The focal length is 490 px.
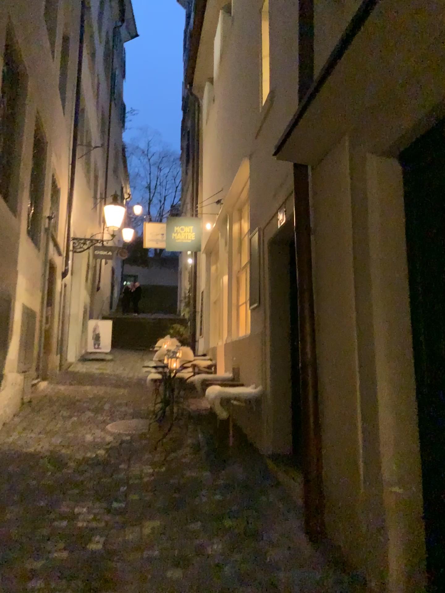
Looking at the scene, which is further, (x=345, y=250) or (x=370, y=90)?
(x=345, y=250)

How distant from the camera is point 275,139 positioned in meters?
4.27

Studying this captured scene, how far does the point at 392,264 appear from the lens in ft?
7.58

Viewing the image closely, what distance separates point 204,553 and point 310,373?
1.15 metres

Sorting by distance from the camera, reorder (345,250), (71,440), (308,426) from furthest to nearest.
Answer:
(71,440) → (308,426) → (345,250)

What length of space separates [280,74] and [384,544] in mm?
3679

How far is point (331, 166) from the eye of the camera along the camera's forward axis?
9.20ft

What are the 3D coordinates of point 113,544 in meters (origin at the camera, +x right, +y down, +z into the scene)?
(-0.61, 1.44, 2.80)

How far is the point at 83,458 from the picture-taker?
4.36 m

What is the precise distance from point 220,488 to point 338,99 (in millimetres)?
2767

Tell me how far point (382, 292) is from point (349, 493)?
103cm

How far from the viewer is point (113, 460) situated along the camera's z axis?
4355 mm

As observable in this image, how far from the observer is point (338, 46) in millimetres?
2018

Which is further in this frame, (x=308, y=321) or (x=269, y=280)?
(x=269, y=280)

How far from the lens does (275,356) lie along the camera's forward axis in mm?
4453

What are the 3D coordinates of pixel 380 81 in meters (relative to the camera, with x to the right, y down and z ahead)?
(0.69, -0.91, 2.14)

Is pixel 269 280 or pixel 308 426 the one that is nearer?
pixel 308 426

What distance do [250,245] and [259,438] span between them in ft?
6.09

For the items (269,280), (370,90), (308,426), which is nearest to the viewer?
(370,90)

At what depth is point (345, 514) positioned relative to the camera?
2.54 m

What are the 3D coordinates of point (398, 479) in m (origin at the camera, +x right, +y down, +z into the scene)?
(0.78, 0.83, 2.16)

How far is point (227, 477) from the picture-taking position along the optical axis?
388 centimetres

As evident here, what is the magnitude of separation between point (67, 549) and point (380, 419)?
184 cm
